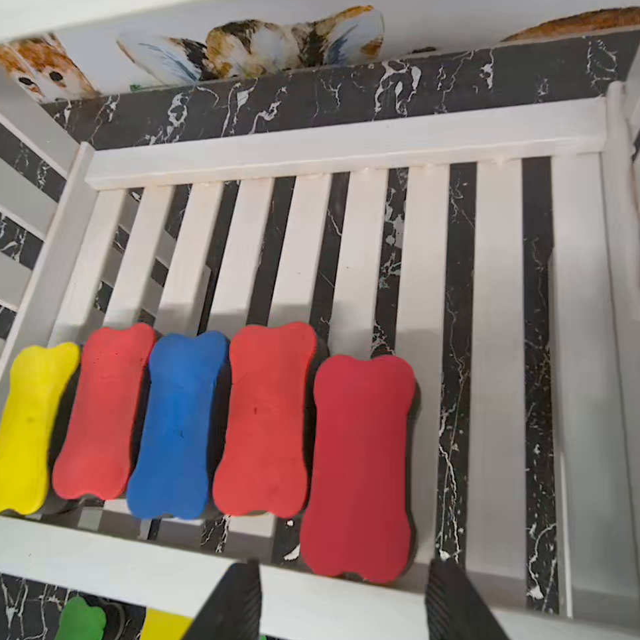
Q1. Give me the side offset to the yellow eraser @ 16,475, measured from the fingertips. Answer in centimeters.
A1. Left 14.6 centimeters

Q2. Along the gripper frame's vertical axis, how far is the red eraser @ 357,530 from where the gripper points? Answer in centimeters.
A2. Down 3.7 centimeters

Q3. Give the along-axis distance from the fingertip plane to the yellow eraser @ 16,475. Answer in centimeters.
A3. About 8.2 centimeters

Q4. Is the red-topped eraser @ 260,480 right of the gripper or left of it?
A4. Left

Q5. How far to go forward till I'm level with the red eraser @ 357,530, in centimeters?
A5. About 4.6 centimeters

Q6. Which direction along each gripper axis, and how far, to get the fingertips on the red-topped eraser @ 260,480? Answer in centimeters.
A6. Left 3.7 centimeters, then down 3.3 centimeters, then forward 6.3 centimeters

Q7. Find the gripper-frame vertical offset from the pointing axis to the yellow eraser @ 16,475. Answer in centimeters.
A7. Down 4.9 centimeters

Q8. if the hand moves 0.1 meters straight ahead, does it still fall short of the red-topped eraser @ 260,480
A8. No

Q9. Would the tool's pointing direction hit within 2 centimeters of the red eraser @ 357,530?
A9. No

